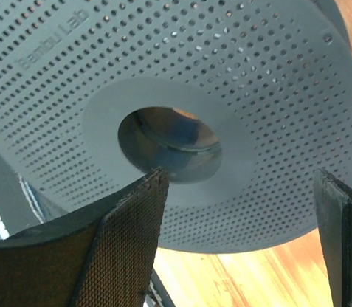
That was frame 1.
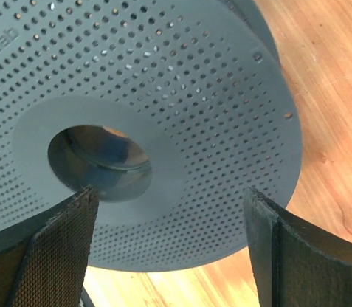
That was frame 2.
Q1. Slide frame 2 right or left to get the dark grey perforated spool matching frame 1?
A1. Right.

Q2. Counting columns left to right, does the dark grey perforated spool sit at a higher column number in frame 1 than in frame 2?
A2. Yes.

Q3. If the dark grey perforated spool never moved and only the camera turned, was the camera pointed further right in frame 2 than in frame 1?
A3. Yes.

